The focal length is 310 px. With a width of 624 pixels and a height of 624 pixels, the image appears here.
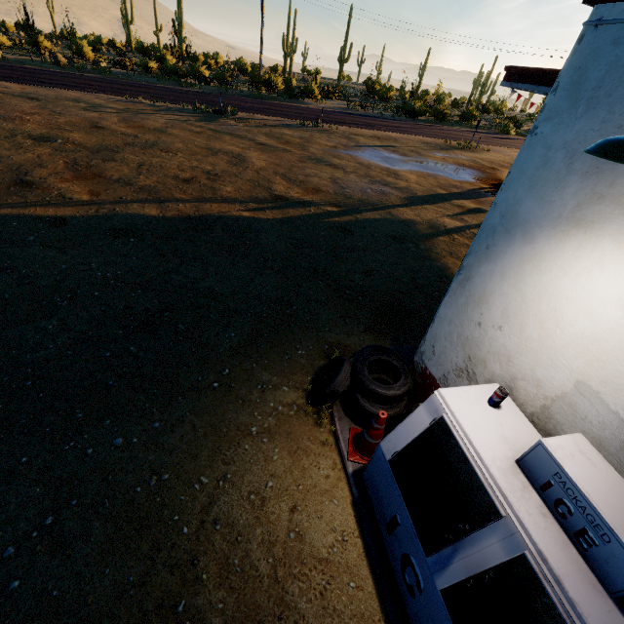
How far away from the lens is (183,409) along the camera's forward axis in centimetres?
401

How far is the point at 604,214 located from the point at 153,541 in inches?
174

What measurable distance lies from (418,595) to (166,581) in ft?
6.91

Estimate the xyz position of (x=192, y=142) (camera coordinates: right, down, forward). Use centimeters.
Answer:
(-537, -760, 1402)

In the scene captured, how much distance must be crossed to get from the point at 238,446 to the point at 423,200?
1171 centimetres

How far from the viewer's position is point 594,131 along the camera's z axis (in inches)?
79.5

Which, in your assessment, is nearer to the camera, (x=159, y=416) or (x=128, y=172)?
(x=159, y=416)

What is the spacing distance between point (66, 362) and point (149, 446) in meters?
1.94

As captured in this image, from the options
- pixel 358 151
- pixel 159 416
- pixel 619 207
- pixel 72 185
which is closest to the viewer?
pixel 619 207

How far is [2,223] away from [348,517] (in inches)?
356

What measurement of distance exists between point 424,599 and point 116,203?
10.1 metres

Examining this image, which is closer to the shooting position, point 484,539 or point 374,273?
point 484,539

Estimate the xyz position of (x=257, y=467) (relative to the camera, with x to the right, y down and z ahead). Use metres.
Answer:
(-0.60, 1.72, 3.46)

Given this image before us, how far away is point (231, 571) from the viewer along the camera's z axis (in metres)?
2.78

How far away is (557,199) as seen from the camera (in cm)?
225

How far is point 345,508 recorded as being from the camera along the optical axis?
323cm

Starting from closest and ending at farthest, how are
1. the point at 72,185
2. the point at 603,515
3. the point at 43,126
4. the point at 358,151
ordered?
the point at 603,515
the point at 72,185
the point at 43,126
the point at 358,151

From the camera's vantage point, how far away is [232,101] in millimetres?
24250

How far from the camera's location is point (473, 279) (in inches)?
119

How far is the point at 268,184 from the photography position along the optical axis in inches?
441

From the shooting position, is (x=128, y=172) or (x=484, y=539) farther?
(x=128, y=172)

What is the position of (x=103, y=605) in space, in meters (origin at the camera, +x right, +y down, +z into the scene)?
(-1.69, 2.39, 2.54)

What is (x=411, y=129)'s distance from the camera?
88.0 ft
